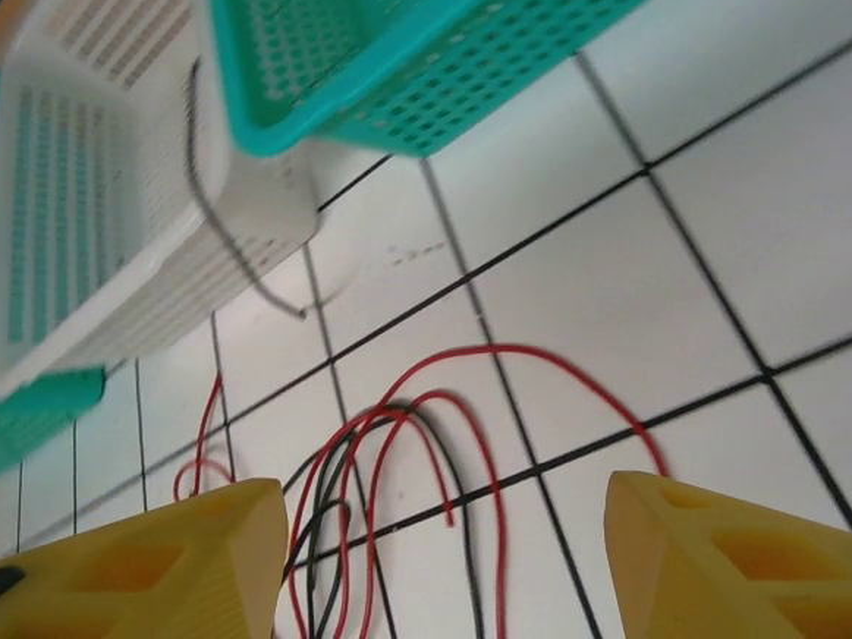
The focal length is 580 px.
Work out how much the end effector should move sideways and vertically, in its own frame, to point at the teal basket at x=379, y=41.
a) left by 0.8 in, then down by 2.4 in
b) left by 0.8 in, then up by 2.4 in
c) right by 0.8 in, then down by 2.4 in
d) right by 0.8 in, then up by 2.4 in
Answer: b) left by 0.8 in, then up by 2.4 in
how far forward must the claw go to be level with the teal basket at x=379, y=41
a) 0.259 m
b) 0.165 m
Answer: b) 0.165 m
